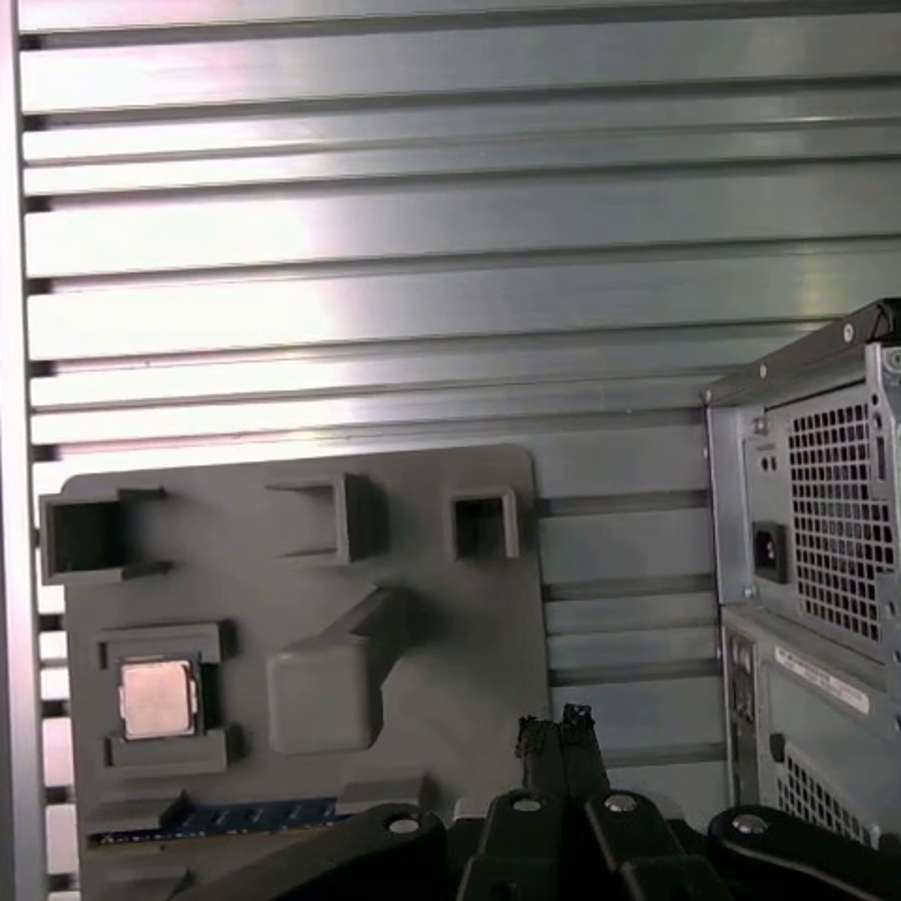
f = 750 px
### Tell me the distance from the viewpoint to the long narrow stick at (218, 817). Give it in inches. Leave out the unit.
12.9

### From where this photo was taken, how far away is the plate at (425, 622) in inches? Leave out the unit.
13.6

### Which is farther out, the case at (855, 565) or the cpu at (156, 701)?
cpu

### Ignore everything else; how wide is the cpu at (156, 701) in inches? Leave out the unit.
1.4

